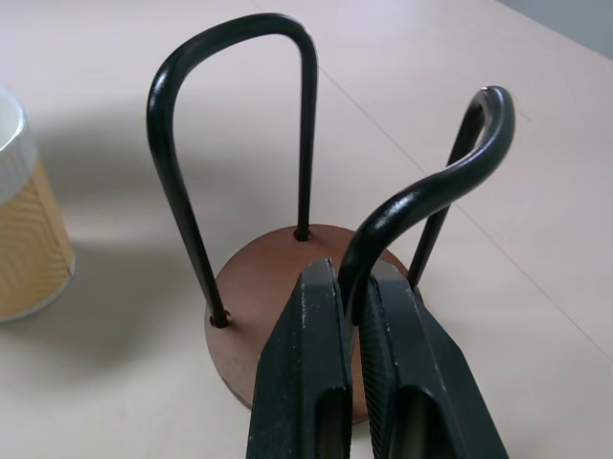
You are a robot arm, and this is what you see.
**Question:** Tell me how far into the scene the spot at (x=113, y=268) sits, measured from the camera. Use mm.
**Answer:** That's 199 mm.

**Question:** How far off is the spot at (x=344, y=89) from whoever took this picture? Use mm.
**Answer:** About 355 mm from the camera.

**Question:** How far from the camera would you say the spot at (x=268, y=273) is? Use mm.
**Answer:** Around 201 mm.

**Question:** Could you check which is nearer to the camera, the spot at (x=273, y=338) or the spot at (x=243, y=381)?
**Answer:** The spot at (x=273, y=338) sits closer.

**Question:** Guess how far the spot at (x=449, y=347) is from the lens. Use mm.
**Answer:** 66 mm, roughly.

